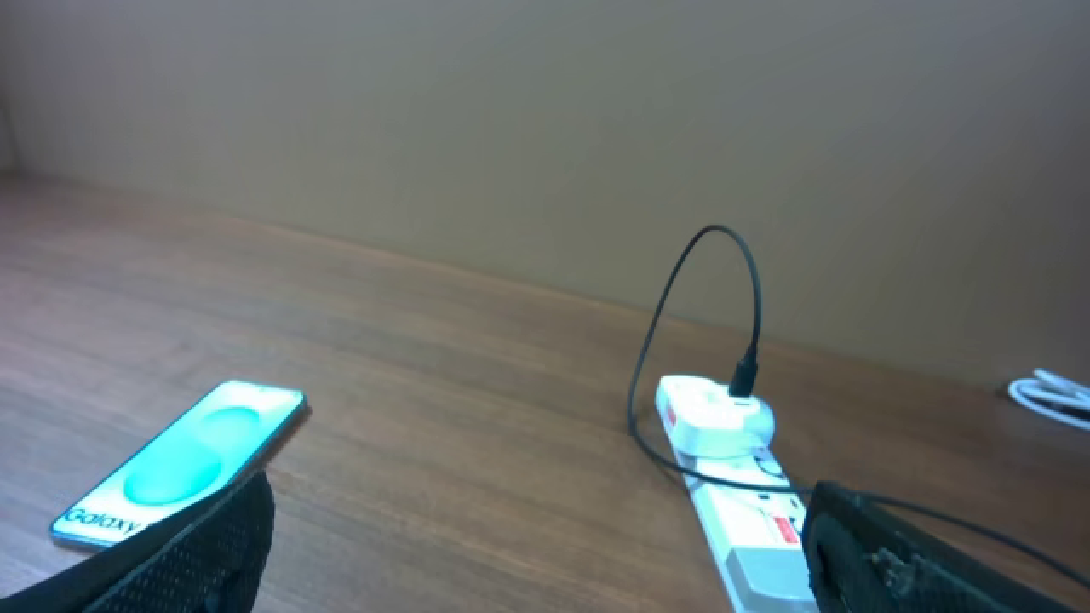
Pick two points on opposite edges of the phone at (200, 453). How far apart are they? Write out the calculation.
Real size ≈ 14.2 cm
Endpoints: (89, 545), (279, 388)
Size in the image = √((279 − 89)² + (545 − 388)²) = 246 px
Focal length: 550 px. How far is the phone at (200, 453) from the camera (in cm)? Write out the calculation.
Distance from the camera = focal length × real size ÷ size in the image = 550 × 14.2 ÷ 246 = 31.7 cm
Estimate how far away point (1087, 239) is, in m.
0.488
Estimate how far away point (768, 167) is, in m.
0.541
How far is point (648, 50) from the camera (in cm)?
53.3
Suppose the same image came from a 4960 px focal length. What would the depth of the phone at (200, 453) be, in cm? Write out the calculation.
Distance from the camera = focal length × real size ÷ size in the image = 4960 × 14.2 ÷ 246 = 286.3 cm
